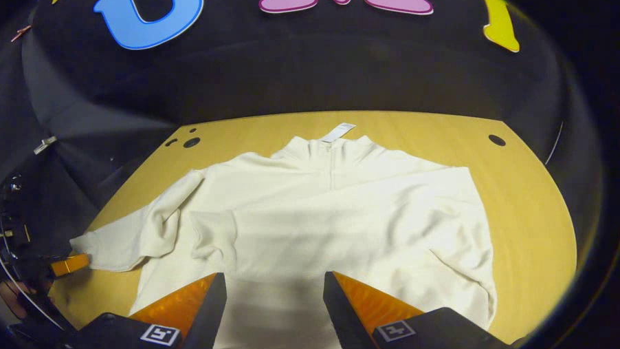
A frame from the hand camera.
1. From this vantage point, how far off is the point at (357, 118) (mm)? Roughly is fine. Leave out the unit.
611
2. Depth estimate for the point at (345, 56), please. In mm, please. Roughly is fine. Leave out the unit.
477
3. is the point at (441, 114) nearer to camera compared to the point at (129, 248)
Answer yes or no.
No
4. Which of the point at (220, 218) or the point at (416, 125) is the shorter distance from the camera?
point at (220, 218)
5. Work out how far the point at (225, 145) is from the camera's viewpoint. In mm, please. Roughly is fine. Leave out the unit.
588
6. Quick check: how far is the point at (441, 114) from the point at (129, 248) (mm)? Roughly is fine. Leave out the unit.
906
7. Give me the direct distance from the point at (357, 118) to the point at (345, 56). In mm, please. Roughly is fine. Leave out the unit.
203
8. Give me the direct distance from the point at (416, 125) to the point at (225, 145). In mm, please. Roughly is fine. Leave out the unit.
539
